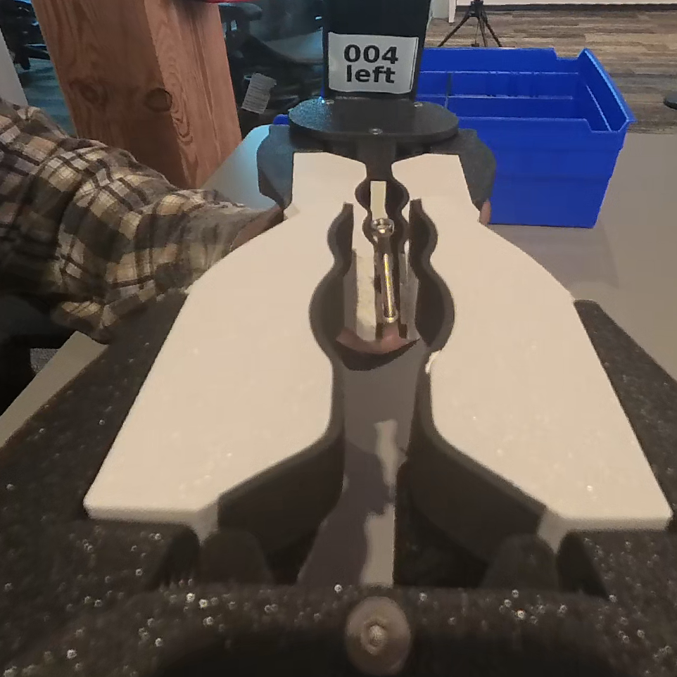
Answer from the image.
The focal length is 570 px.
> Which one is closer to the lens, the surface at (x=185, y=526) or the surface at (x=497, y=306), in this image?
It looks like the surface at (x=185, y=526) is nearer.
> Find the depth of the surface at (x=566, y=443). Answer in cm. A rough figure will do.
The depth is 7 cm.
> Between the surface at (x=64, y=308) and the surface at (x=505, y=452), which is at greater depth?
That's the surface at (x=64, y=308).
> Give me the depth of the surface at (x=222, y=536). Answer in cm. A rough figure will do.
The depth is 7 cm.
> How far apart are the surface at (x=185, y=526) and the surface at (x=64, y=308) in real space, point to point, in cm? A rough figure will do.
Roughly 42 cm in a straight line.
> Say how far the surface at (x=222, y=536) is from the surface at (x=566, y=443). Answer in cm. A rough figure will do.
Around 4 cm.
